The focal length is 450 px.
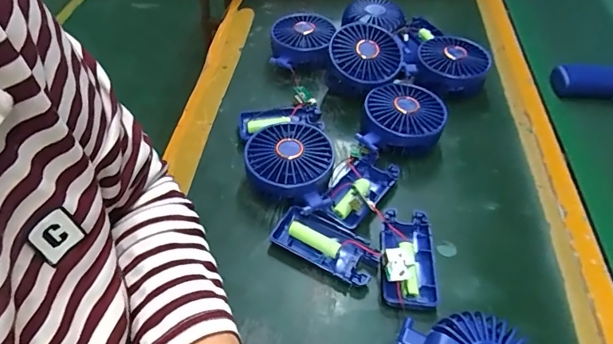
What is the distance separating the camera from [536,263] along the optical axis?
0.406m

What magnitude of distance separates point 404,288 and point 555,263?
14.6cm

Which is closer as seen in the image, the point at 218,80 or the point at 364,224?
the point at 364,224

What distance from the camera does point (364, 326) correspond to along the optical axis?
0.366 metres

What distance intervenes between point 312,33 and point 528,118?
286 mm

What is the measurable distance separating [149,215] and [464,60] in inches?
16.29

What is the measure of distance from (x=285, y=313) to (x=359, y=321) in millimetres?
60

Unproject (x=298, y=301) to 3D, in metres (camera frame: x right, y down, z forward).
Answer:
(-0.007, 0.108, 0.378)

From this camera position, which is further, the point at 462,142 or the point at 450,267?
the point at 462,142

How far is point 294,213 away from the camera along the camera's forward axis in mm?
424

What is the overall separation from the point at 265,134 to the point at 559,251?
0.293m

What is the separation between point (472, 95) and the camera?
0.562 metres

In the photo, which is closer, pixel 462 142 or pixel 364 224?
pixel 364 224

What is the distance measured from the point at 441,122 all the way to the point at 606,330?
8.96 inches

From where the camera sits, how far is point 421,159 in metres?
0.487

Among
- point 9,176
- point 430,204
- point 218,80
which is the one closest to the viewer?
point 9,176

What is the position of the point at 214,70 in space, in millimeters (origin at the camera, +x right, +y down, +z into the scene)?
(-123, -135, 585)

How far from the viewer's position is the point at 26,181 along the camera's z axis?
20.6 centimetres

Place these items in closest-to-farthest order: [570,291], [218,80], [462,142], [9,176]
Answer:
[9,176], [570,291], [462,142], [218,80]

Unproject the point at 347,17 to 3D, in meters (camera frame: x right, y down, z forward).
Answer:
(0.058, -0.221, 0.637)

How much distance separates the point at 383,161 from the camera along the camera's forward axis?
0.473 m

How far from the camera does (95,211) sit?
9.83 inches

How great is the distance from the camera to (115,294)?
0.264 meters
